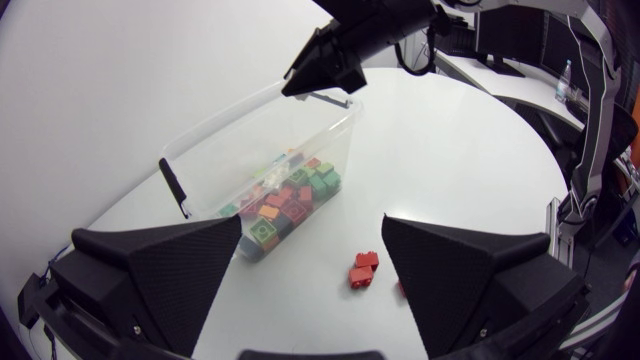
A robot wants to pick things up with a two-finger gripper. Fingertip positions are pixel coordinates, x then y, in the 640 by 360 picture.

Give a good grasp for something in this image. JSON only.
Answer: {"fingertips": [[345, 267], [380, 278]]}

